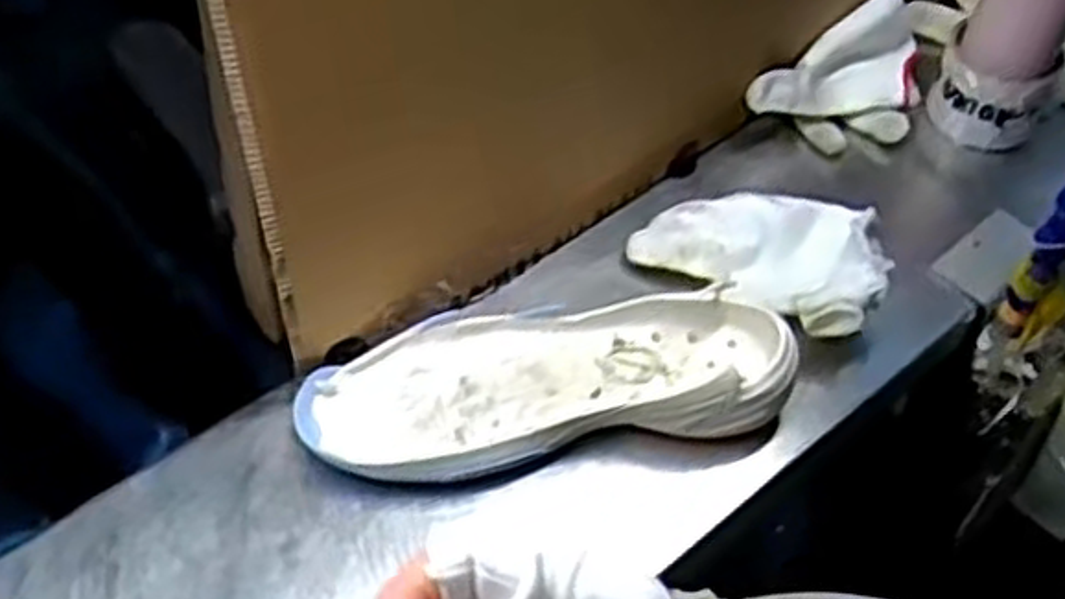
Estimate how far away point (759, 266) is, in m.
0.755
